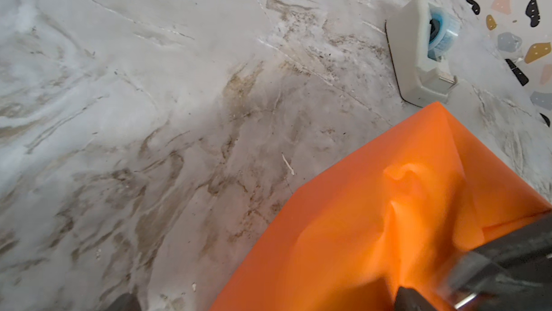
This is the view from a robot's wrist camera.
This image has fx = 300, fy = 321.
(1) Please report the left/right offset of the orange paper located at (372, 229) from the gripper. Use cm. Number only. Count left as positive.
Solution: -3.5
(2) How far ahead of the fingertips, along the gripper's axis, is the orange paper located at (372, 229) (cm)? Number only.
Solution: 1.6
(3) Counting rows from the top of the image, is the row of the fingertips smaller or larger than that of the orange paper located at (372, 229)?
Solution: larger
